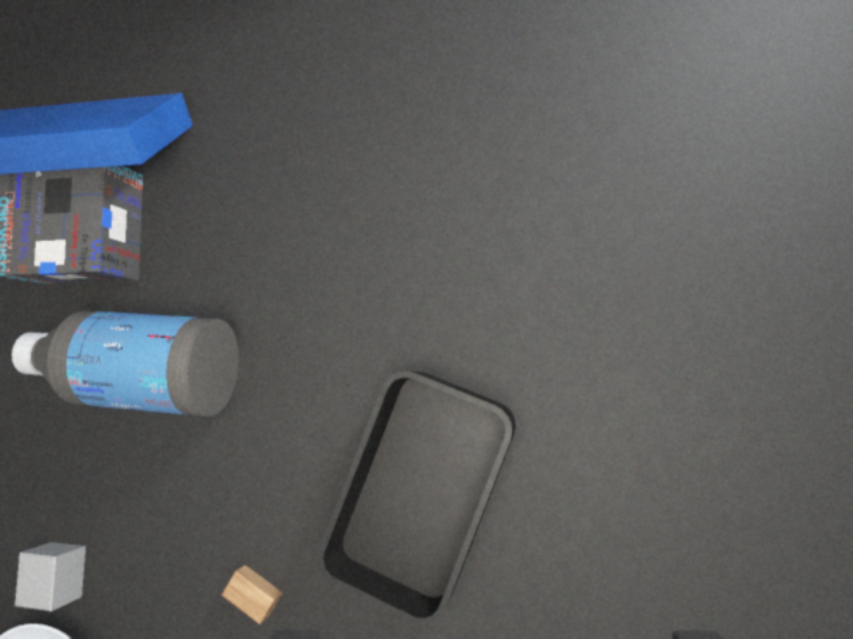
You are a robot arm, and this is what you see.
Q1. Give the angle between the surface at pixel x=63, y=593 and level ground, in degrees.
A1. 90 deg.

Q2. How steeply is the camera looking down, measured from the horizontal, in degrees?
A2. 78 deg.

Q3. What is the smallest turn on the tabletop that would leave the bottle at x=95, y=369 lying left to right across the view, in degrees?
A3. 4 deg.

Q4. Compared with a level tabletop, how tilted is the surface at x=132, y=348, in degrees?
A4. 16 deg.

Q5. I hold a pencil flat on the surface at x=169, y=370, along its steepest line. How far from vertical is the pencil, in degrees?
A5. 84 deg.

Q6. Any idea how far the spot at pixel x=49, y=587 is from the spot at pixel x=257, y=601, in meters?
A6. 0.148 meters.

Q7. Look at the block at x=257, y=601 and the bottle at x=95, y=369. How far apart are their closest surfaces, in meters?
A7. 0.108 meters.

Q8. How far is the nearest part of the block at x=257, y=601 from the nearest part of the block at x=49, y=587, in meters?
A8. 0.119 meters.

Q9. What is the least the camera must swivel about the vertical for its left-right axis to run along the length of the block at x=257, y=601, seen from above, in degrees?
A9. 31 deg.

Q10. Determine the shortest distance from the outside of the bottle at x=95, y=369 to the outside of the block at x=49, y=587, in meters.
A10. 0.107 meters.

